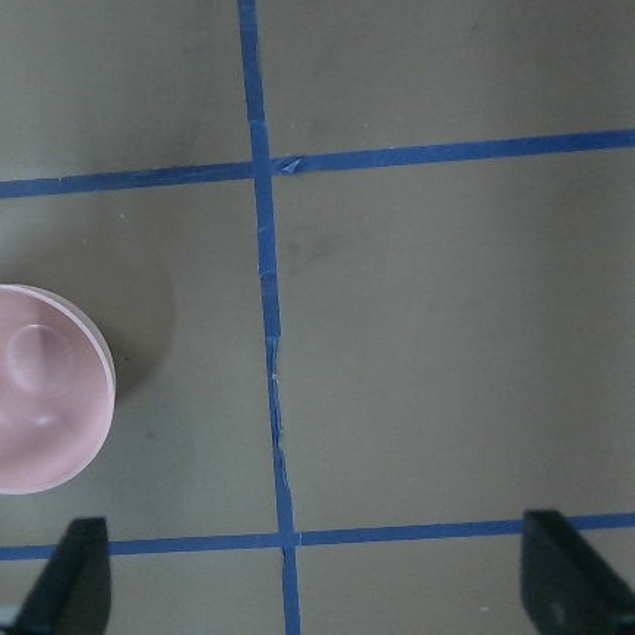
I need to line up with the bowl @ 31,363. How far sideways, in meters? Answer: Left 0.157m.
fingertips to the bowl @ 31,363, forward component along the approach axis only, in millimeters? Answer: 262mm.
